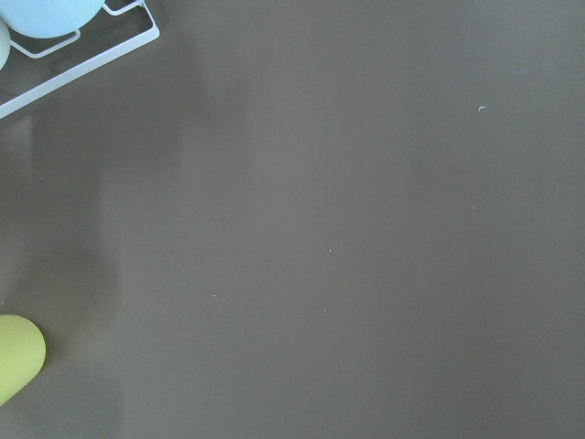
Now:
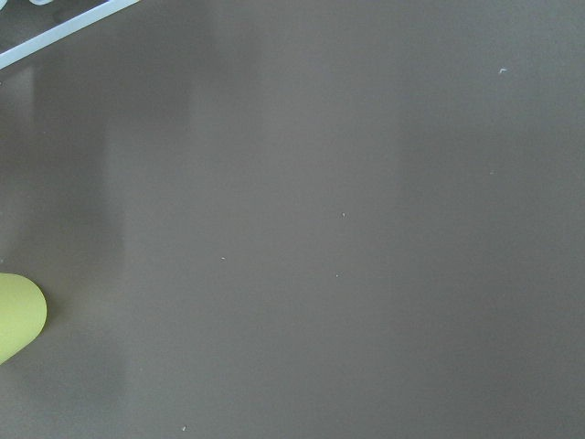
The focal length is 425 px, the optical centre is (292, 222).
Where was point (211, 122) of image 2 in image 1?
[201, 164]
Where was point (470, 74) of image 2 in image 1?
[447, 112]
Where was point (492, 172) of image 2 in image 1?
[471, 205]
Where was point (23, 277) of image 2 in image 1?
[22, 317]
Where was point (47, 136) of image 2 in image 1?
[44, 182]
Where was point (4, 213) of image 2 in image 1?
[4, 256]
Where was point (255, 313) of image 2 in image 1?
[246, 346]
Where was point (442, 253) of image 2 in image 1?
[425, 285]
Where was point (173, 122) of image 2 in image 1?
[164, 165]
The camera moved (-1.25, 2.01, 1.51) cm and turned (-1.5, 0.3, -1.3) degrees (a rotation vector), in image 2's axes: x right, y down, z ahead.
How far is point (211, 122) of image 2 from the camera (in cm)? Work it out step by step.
In image 1: (201, 164)
Lens distortion: small
Without the rotation = (201, 164) rotated by (1.5, -0.3, 1.3) degrees = (200, 150)
Disparity in y = 150 - 122 = 28 px
Pixels from centre = 150 - 222 = -72 px
Depth = (focal length * move down - pixels from centre * move ahead) / disparity = (425 * 2.01 - (-72) * 1.51) / 28 = (854.25 - (-108.72)) / 28 = 962.97 / 28 = 34.4 cm
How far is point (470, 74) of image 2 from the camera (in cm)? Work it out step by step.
In image 1: (447, 112)
Lens distortion: small
Without the rotation = (447, 112) rotated by (1.5, -0.3, 1.3) degrees = (448, 104)
Disparity in y = 104 - 74 = 30 px
Pixels from centre = 104 - 222 = -118 px
Depth = (focal length * move down - pixels from centre * move ahead) / disparity = (425 * 2.01 - (-118) * 1.51) / 30 = (854.25 - (-178.18)) / 30 = 1032.43 / 30 = 34.4 cm
